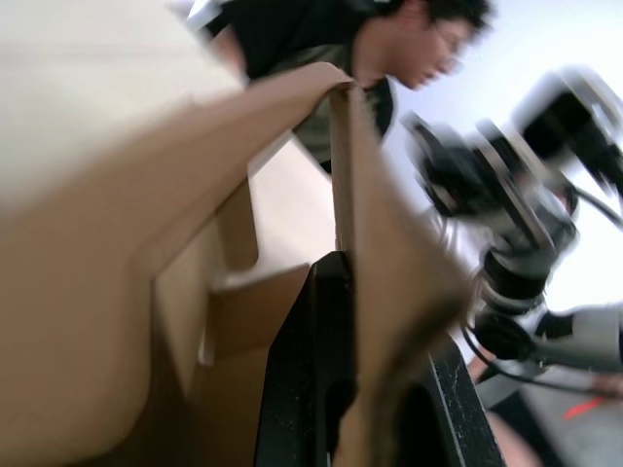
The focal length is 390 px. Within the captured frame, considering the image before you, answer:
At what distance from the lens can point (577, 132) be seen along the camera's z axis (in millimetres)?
221

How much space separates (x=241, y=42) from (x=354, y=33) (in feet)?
0.908

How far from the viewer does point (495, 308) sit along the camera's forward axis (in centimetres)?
39.7

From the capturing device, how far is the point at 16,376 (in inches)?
3.49

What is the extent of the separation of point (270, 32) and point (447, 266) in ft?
3.272

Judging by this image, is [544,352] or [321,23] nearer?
[544,352]

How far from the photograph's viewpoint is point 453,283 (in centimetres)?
6.7

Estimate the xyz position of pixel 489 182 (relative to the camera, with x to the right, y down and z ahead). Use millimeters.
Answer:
(115, -32, 247)

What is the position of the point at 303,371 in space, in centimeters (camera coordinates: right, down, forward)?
(-0.2, 2.4, 6.5)

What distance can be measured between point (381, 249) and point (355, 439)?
3.4 cm

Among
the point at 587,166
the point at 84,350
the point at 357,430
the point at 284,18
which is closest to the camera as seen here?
the point at 357,430

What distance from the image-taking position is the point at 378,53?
0.940m

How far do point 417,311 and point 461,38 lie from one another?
3.382 ft

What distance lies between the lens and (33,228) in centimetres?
10.8

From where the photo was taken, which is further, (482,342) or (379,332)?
(482,342)

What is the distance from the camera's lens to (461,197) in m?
0.253

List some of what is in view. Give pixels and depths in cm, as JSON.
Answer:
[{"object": "person", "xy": [379, 49], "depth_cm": 93.7}]

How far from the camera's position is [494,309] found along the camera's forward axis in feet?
1.308
